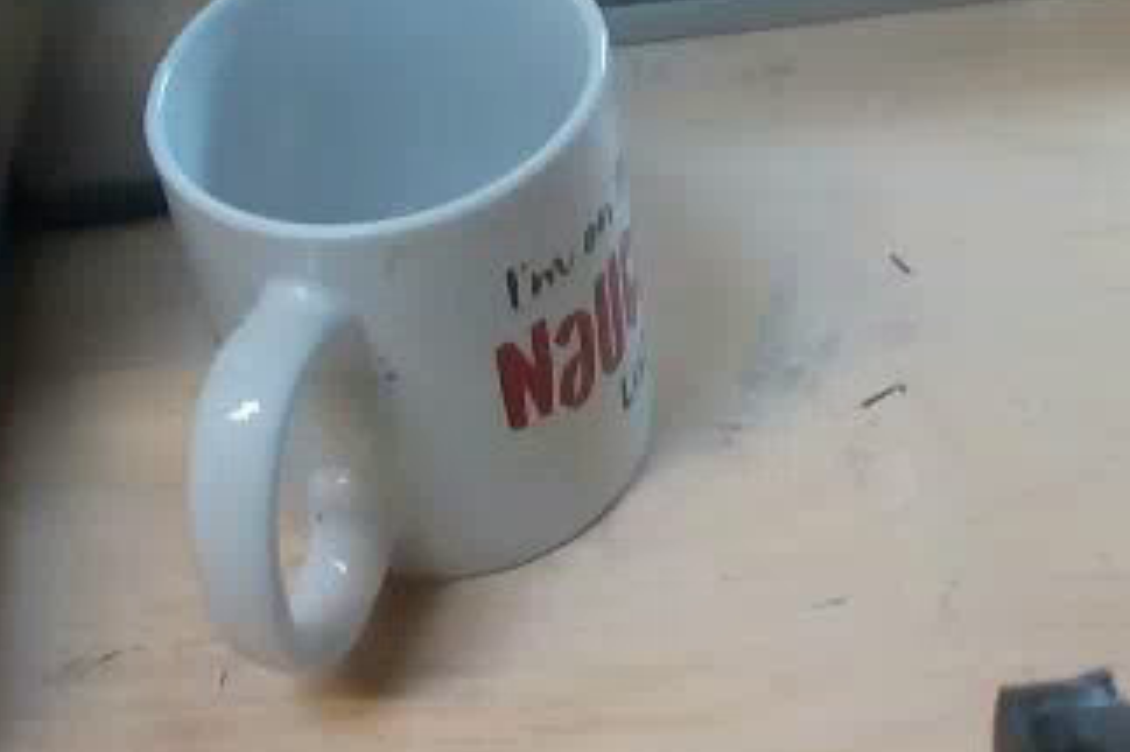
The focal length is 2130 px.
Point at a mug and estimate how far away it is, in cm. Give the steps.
Pixel: (386, 145)
Endpoints: (210, 317), (634, 269)
Size in pixels = √((634 - 210)² + (317 - 269)²) = 427 px
Real size ≈ 7.6 cm
Distance = focal length × real size / size in pixels = 2130 × 7.6 / 427 = 37.9 cm
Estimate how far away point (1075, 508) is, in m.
0.40
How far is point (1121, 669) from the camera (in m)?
0.37
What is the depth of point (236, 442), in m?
0.34
